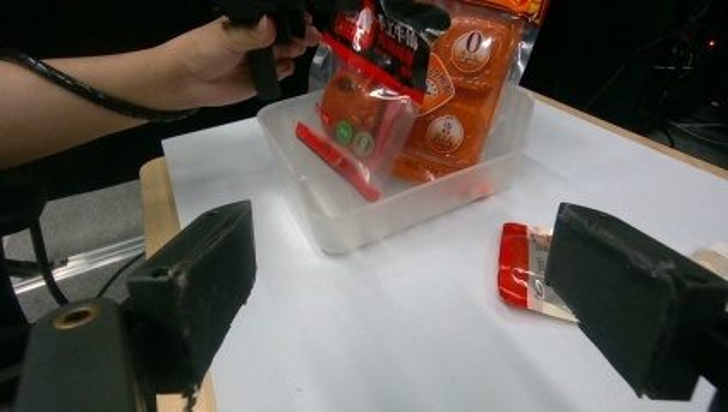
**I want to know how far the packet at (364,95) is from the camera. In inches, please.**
11.6 inches

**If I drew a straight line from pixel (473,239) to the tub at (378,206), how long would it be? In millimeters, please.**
95 millimeters

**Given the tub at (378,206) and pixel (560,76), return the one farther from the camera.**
pixel (560,76)

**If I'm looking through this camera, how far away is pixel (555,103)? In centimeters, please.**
56.1 centimeters

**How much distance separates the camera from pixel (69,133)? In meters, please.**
0.342 meters

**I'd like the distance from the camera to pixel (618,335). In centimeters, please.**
7.1 centimeters

